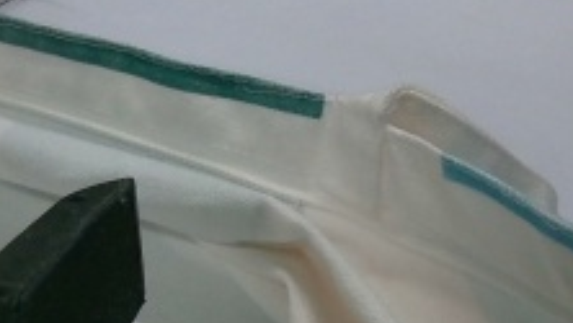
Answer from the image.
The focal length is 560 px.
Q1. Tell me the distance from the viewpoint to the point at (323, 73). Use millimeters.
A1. Approximately 312 mm.

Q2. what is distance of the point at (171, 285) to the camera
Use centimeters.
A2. It's roughly 20.3 cm from the lens.

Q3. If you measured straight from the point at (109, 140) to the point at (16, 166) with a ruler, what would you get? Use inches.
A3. About 1.3 in, straight-line.

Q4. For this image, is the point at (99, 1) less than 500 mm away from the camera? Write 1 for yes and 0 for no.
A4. 1

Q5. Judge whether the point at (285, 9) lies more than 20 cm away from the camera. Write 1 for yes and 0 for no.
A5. 1

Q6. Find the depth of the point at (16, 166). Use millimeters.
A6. That's 193 mm.

